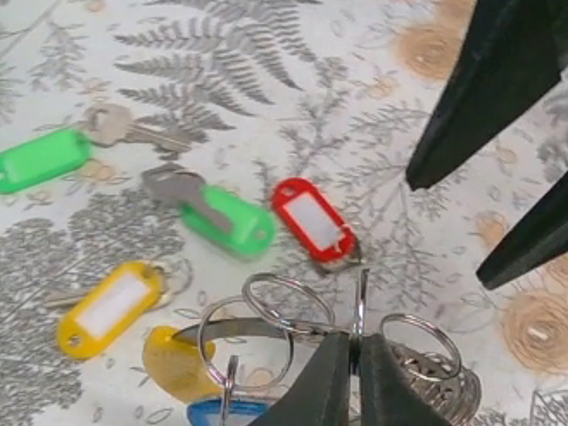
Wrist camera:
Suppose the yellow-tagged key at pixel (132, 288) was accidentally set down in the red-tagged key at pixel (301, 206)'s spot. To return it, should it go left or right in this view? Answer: left
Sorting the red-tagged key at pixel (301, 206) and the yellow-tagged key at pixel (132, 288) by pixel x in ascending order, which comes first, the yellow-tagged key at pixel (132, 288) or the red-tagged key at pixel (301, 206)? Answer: the yellow-tagged key
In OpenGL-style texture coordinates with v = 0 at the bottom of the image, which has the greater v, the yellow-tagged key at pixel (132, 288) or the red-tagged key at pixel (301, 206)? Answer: the red-tagged key
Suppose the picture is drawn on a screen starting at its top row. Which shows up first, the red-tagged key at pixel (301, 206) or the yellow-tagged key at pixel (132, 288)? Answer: the red-tagged key
